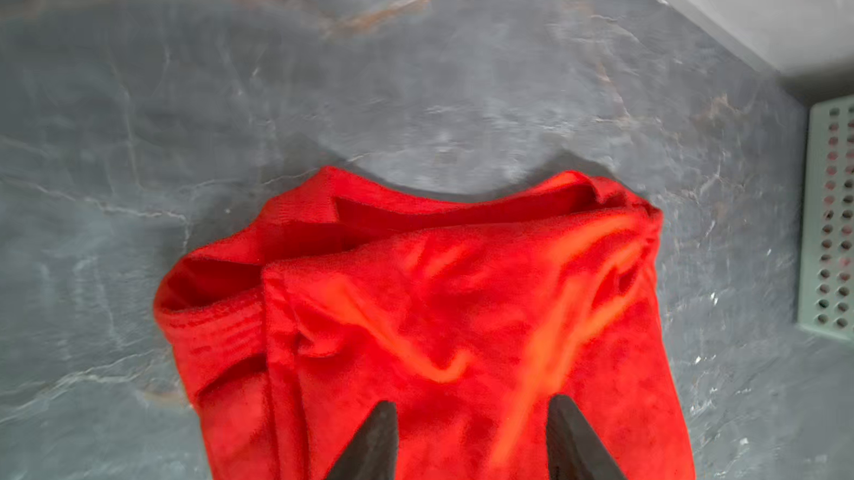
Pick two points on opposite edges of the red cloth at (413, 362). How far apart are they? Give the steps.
Actual size ≈ 25.8 cm
Endpoints: (176, 362), (666, 362)
Size in pixels = 666 − 176 = 490 px
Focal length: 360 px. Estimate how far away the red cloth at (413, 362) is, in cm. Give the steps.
Depth = focal length × actual size ÷ size in pixels = 360 × 25.8 ÷ 490 = 19.0 cm
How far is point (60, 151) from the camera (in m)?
0.123
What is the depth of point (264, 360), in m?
0.141
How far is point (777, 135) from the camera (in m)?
0.379
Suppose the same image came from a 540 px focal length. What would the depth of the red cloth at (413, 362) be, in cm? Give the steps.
Depth = focal length × actual size ÷ size in pixels = 540 × 25.8 ÷ 490 = 28.4 cm
